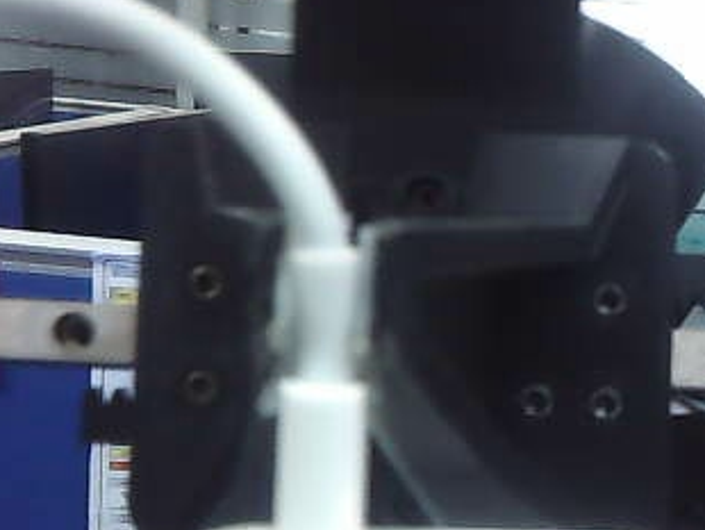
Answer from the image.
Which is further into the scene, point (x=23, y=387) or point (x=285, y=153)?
point (x=23, y=387)
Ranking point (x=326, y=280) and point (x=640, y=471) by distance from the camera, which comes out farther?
point (x=640, y=471)
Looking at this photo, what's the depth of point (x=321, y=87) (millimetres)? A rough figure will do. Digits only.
174
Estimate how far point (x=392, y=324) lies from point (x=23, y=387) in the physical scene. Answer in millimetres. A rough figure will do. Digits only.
693
